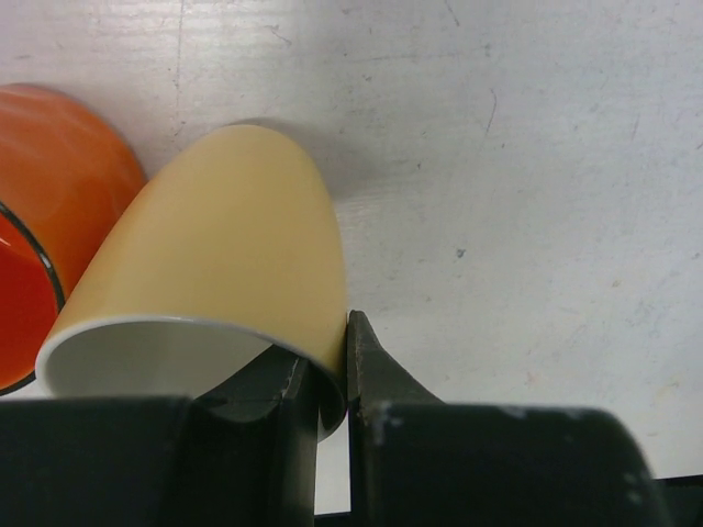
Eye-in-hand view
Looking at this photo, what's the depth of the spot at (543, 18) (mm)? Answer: ~168 millimetres
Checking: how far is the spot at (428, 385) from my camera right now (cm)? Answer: ~26.7 centimetres
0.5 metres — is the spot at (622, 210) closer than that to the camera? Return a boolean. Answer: true
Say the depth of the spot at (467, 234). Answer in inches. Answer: ~8.5 inches
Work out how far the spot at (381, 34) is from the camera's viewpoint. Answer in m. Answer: ~0.168 metres
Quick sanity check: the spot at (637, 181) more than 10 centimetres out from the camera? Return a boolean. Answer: true
